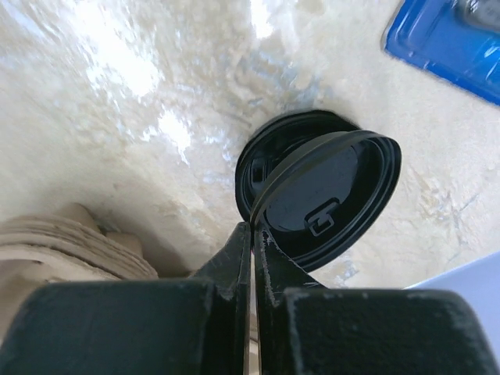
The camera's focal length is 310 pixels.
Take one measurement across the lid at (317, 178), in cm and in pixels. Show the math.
Actual size ≈ 9.1 cm
Endpoints: (260, 130), (371, 223)
Size in the image = √((371 − 260)² + (223 − 130)²) = 145 px
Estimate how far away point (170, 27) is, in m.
0.16
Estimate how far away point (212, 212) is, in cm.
23.2
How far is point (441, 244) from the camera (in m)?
0.27
